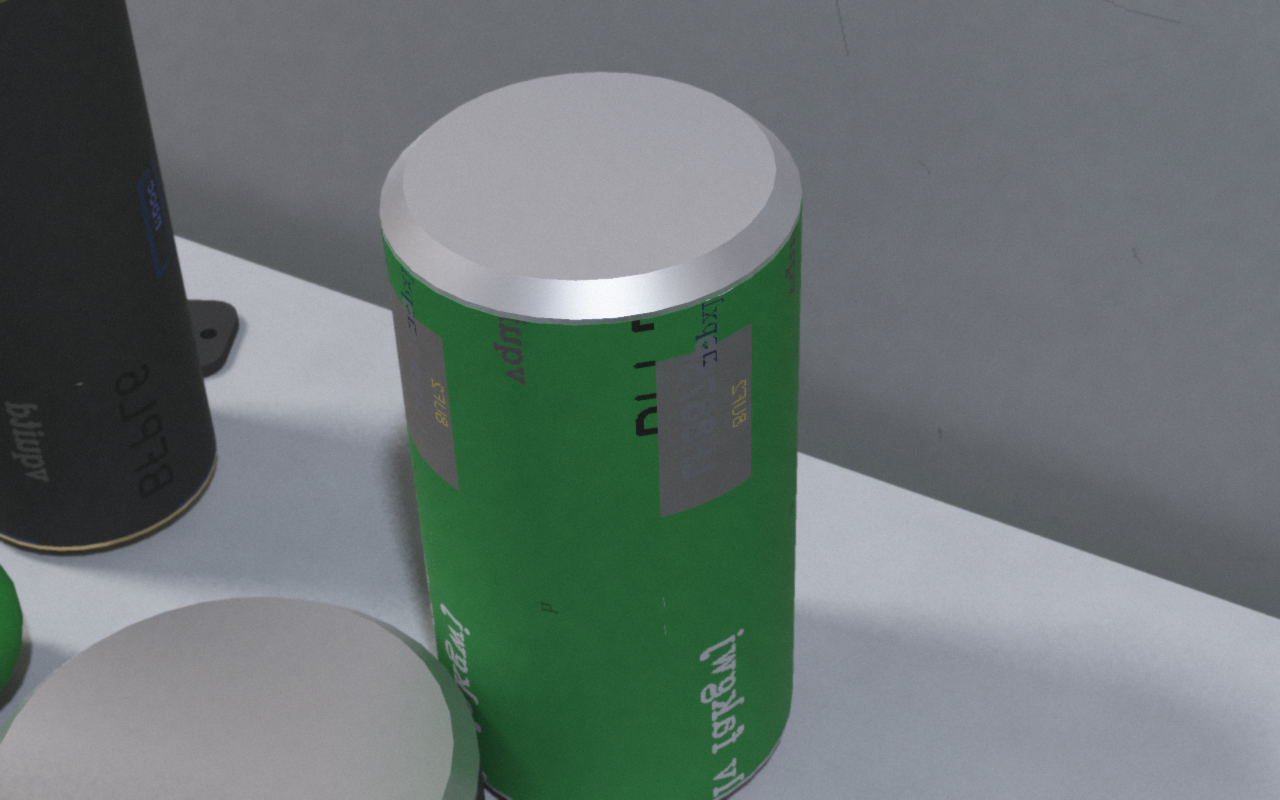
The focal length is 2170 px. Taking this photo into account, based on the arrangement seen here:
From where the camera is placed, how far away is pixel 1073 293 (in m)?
0.428

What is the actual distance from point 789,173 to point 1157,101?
0.301ft

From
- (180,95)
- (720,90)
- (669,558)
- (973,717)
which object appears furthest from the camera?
(180,95)

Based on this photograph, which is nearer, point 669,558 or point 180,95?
point 669,558

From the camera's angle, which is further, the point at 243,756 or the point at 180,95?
the point at 180,95

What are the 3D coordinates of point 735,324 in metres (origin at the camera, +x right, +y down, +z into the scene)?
(0.014, -0.011, 0.324)

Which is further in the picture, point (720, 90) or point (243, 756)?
point (720, 90)

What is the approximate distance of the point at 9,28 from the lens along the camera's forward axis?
372 millimetres

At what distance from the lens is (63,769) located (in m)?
0.360

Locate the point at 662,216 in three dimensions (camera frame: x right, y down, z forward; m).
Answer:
(0.003, -0.028, 0.326)

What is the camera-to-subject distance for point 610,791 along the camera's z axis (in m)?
0.380

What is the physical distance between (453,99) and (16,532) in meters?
0.135

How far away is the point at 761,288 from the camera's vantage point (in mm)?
325

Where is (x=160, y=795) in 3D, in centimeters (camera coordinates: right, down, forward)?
(-7.9, 6.5, 35.5)

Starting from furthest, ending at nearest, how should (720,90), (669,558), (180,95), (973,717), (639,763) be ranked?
(180,95) > (720,90) > (973,717) > (639,763) > (669,558)

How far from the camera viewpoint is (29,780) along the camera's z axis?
358mm

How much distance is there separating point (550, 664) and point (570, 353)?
0.068 metres

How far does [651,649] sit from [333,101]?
7.86 inches

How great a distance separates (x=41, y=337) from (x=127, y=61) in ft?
0.182

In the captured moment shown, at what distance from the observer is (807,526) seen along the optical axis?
0.451 metres

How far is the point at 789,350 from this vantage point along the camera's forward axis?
0.344 m

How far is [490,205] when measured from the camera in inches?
12.97

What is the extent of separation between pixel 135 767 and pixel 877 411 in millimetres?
187
